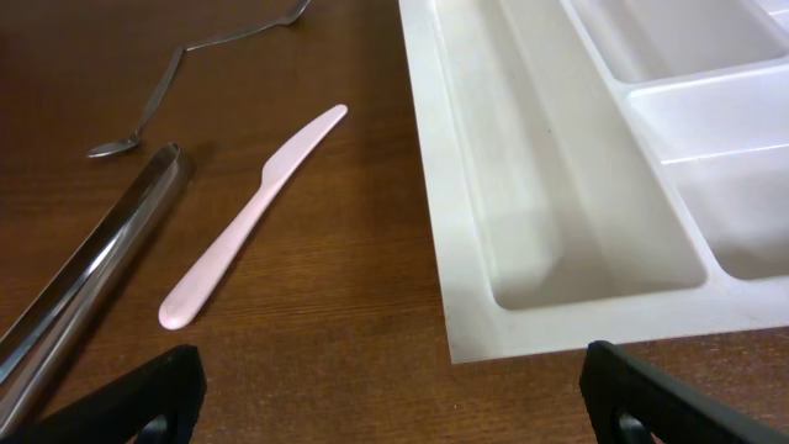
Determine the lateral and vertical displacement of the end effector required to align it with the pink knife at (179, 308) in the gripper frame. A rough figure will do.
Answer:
In the gripper's frame, pointing the fingers straight at the pink knife at (179, 308) calls for a shift of 12 cm to the left and 6 cm down.
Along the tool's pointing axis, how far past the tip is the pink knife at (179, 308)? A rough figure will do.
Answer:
Roughly 10 cm.
